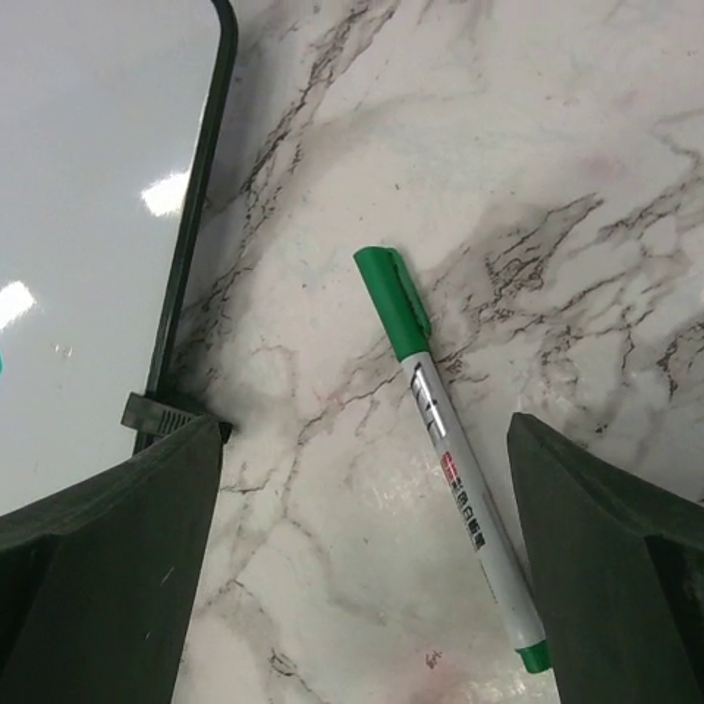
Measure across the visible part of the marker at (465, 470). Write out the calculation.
Real span ≈ 14.0 cm
Edges: (374, 247), (546, 669)
Apparent span = √((546 - 374)² + (669 - 247)²) = 456 px
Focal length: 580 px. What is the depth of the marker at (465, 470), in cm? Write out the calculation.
Depth = focal length · real span / apparent span = 580 · 14.0 / 456 = 17.8 cm
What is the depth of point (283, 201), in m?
0.233
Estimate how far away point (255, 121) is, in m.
0.243
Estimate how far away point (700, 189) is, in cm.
15.3
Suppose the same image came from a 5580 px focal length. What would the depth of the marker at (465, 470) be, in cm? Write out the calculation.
Depth = focal length · real span / apparent span = 5580 · 14.0 / 456 = 171.3 cm
